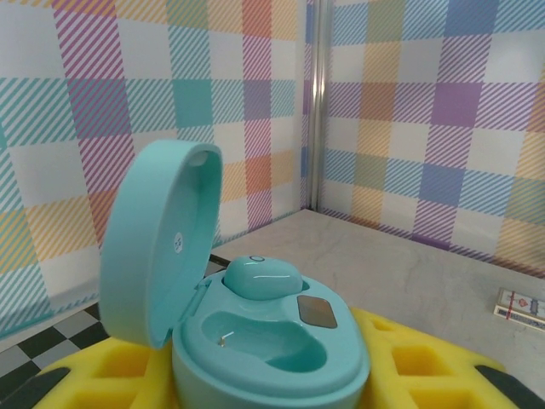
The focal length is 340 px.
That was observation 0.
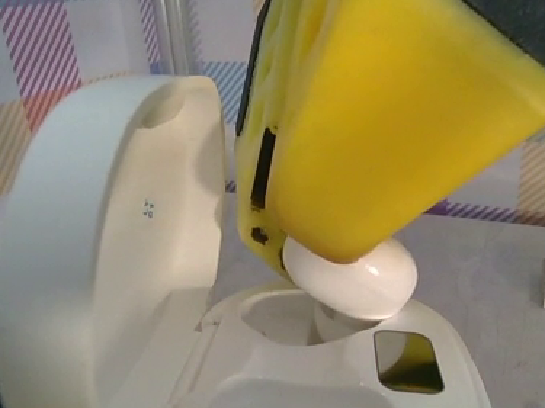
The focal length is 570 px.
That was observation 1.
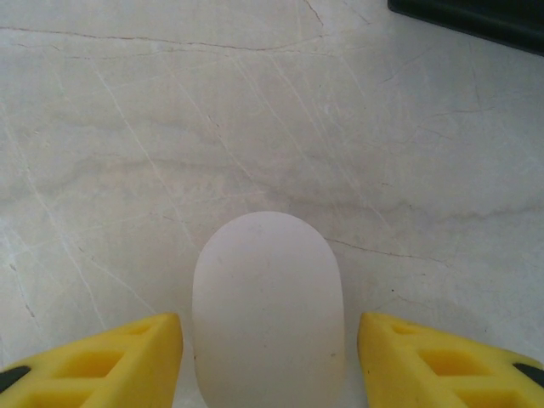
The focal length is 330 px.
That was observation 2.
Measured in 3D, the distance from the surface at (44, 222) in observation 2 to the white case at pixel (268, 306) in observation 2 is 3 in.
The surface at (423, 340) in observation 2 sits 3 in from the camera.
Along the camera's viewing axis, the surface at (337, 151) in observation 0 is 36 in out.
